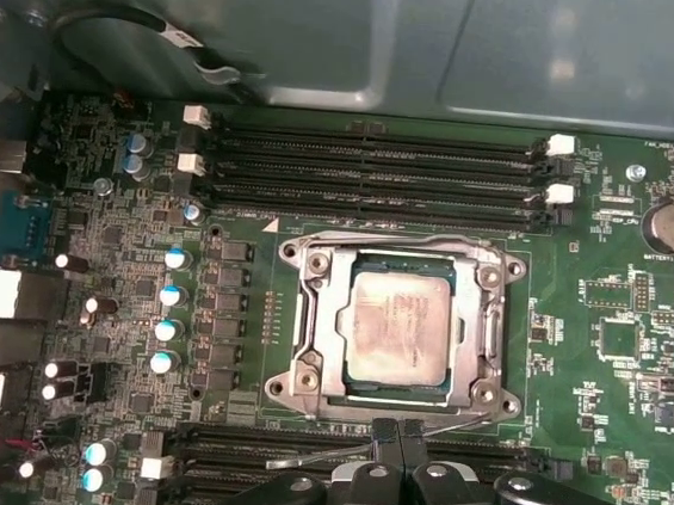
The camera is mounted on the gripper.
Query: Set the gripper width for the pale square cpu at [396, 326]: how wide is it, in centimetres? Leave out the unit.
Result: 3.9
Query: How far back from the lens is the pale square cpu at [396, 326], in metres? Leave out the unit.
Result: 0.186
